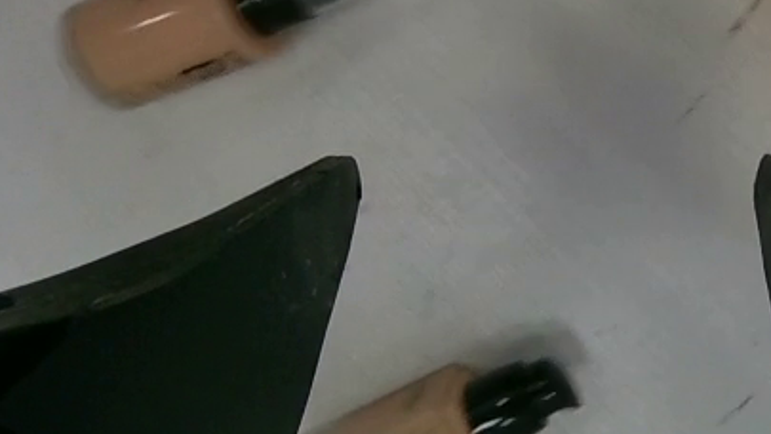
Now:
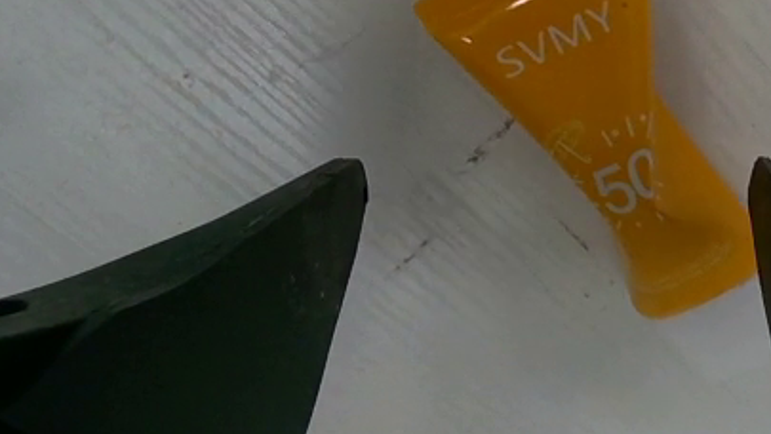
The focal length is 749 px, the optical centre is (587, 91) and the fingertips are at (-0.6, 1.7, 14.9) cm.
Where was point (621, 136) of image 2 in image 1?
out of view
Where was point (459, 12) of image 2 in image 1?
out of view
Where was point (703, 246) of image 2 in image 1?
out of view
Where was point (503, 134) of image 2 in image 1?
[756, 8]
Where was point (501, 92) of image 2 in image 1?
out of view
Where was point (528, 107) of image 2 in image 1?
out of view
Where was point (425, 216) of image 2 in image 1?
[700, 75]
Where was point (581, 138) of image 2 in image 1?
out of view
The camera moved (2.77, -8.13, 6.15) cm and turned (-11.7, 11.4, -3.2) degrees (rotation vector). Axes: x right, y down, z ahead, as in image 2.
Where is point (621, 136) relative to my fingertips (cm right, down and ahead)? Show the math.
Match in image 1: out of view, so can't triangulate
Depth ≈ 14.2 cm
Right of the camera = (x - centre x) * depth / focal length = (621 - 587) * 14.2 / 749 = 0.6 cm
Down from the camera = (y - centre y) * depth / focal length = (136 - 91) * 14.2 / 749 = 0.9 cm
Offset = (right, down, depth) - fingertips = (0.6, 0.9, 14.2) - (-0.6, 1.7, 14.9) = (1.2, -0.8, -0.7) cm
Between the fingers? maybe
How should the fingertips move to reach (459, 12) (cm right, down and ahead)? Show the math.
Match in image 1: out of view, so can't triangulate
Depth ≈ 13.6 cm
Right of the camera = (x - centre x) * depth / focal length = (459 - 587) * 13.6 / 749 = -2.3 cm
Down from the camera = (y - centre y) * depth / focal length = (12 - 91) * 13.6 / 749 = -1.4 cm
Offset = (right, down, depth) - fingertips = (-2.3, -1.4, 13.6) - (-0.6, 1.7, 14.9) = (-1.7, -3.1, -1.3) cm
Between the fingers? no
